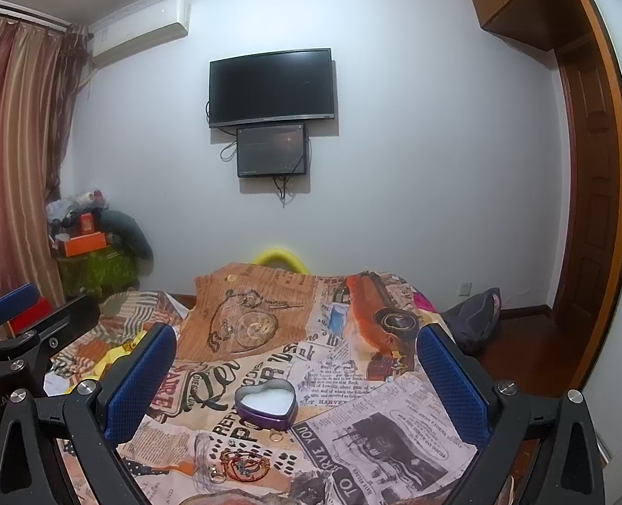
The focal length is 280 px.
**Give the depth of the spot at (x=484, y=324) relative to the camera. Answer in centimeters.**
The spot at (x=484, y=324) has a depth from the camera of 136.9 cm.

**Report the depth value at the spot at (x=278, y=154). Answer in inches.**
The depth of the spot at (x=278, y=154) is 58.2 in.

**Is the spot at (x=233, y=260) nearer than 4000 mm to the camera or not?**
Yes.

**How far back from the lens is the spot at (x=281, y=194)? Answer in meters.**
Looking through the camera, the spot at (x=281, y=194) is about 1.604 m away.

